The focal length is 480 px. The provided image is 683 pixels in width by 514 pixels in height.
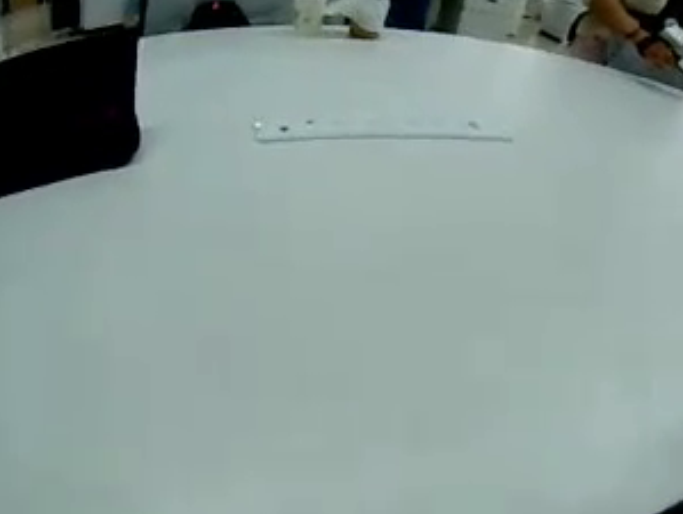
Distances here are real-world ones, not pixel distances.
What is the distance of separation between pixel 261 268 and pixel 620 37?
1351mm

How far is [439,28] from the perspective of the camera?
314.2cm

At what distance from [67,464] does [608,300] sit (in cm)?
38.4

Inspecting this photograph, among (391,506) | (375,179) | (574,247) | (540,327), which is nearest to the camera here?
(391,506)

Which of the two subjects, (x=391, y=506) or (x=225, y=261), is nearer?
(x=391, y=506)

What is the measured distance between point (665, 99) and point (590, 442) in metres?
1.159

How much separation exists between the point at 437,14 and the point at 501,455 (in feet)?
11.389

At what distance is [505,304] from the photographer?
320 mm

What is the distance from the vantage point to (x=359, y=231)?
374 mm

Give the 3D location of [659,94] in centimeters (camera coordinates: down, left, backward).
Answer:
(-46.8, -78.7, -102.2)

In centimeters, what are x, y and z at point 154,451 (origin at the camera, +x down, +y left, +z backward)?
(9.2, 10.0, -22.1)

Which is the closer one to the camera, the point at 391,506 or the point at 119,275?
the point at 391,506

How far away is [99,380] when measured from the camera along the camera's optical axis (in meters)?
0.253

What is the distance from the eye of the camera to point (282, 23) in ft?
3.351

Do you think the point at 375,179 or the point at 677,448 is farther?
the point at 375,179

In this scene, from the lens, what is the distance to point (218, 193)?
408mm

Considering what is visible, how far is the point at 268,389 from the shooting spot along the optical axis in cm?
25.6

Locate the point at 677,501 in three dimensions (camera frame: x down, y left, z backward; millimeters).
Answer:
(134, -184, -196)

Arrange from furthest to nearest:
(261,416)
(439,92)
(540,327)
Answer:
(439,92)
(540,327)
(261,416)

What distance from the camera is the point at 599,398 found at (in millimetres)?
258

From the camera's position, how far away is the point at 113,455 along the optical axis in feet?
0.711

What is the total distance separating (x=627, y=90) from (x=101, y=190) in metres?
1.078

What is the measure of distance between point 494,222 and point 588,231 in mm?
98
